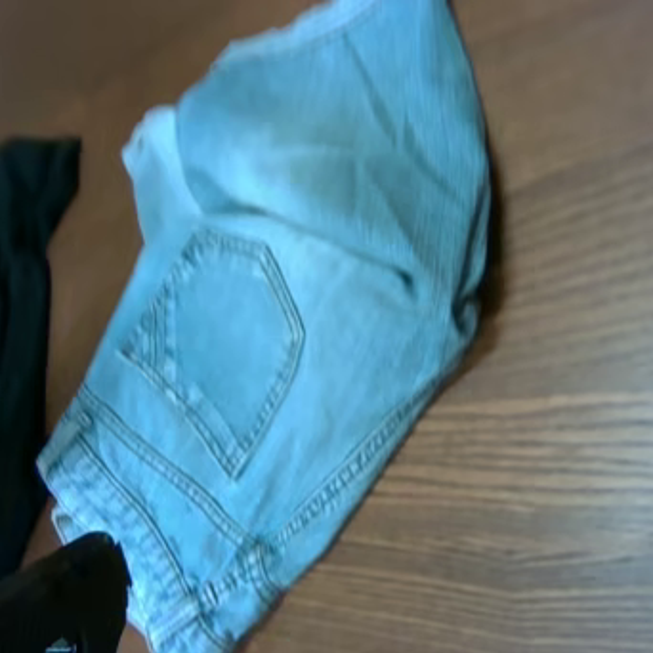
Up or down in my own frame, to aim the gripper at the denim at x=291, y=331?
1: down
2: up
1
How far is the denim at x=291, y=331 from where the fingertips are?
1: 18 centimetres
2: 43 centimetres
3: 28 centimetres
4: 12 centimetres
3
